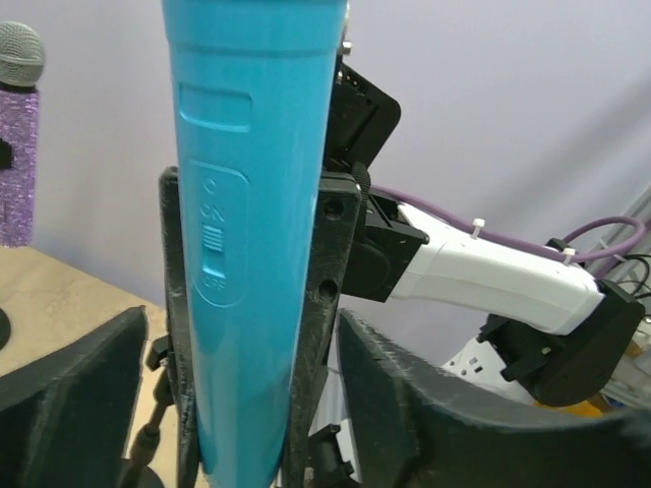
In the gripper's forward direction, the gap from the tips to the glittery purple microphone at pixel 13,43 measures 32 cm.
Centering the tool tip on the glittery purple microphone at pixel 13,43 calls for a sideways translation of 22 cm to the left.
The bright blue microphone at pixel 252,46 sits 9 cm from the gripper's fingertips.
